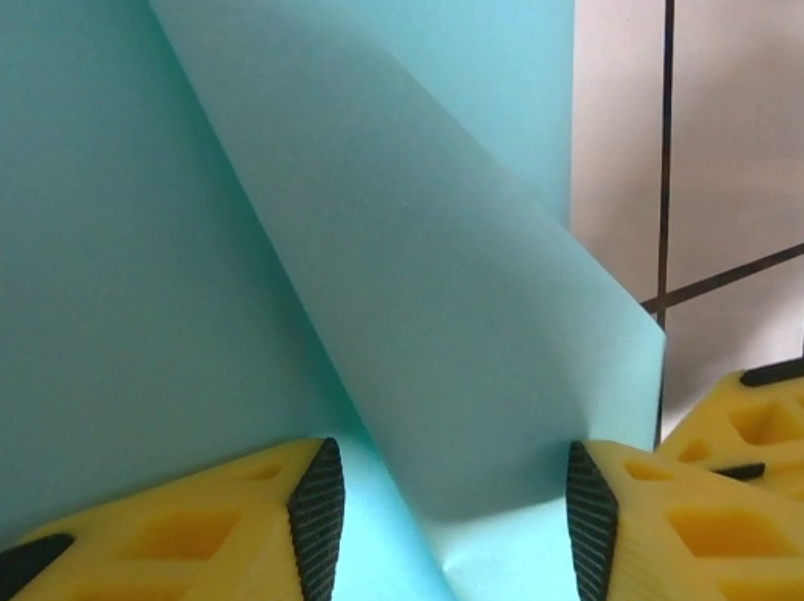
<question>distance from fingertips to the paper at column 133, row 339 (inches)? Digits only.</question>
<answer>1.9</answer>
